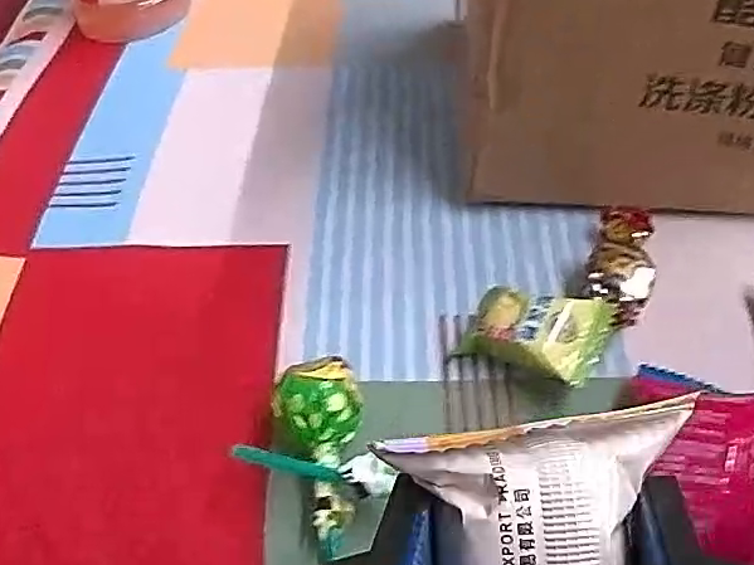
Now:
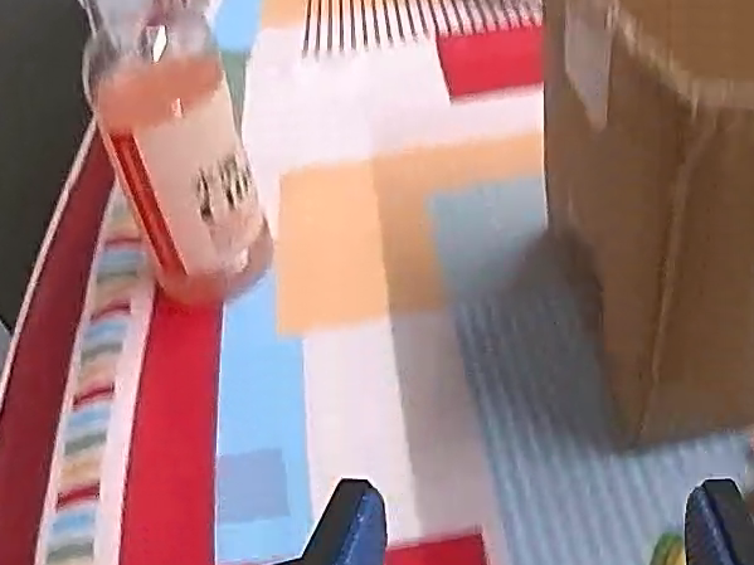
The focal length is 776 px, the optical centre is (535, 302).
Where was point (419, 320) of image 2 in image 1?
[300, 73]
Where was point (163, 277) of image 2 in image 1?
[80, 12]
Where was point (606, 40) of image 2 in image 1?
out of view
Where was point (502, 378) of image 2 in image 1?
[361, 126]
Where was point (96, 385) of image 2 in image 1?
out of view
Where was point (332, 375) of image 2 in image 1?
[202, 103]
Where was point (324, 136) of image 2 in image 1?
out of view
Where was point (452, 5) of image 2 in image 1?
out of view
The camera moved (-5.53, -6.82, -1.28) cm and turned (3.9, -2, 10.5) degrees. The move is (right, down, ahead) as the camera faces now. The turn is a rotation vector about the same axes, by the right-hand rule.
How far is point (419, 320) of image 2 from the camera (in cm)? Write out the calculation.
Match in image 1: (300, 73)
Lens distortion: too large to triangulate
Depth ~ 34.0 cm
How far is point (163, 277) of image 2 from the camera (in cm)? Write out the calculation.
Match in image 1: (80, 12)
Lens distortion: too large to triangulate
Depth ~ 34.0 cm
